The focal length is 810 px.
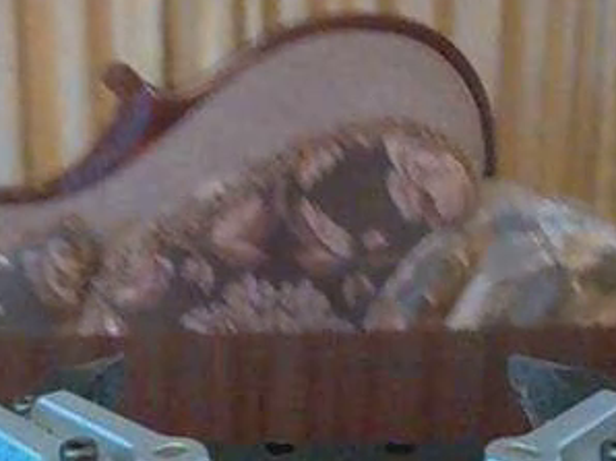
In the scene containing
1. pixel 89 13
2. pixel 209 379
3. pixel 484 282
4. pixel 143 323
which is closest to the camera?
pixel 209 379

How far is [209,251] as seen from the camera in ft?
4.785

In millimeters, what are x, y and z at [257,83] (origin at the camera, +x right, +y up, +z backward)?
(-105, 308, -1674)

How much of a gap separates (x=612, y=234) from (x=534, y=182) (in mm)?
1170

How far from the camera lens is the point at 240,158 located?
5.364ft

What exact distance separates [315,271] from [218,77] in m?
0.510

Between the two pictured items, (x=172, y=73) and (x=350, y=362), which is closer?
(x=350, y=362)

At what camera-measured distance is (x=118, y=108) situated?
168.1 cm

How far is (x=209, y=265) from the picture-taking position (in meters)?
1.453

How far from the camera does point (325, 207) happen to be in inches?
57.77

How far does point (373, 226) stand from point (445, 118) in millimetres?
367

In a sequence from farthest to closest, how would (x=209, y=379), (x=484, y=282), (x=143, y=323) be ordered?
(x=143, y=323) → (x=484, y=282) → (x=209, y=379)

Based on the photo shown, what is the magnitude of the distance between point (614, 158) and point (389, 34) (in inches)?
39.20

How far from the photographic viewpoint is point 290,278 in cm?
145.4

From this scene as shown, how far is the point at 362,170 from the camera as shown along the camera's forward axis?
1471 millimetres

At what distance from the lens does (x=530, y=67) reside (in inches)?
91.58

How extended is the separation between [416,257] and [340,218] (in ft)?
0.690

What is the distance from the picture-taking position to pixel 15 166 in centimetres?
217.7

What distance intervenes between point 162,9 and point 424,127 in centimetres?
92.6

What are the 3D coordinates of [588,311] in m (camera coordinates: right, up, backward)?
(0.347, -0.099, -1.019)

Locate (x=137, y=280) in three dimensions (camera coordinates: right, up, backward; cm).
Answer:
(-30.5, -8.7, -144.5)

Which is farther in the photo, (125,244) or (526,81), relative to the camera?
(526,81)

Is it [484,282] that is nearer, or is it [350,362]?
[350,362]
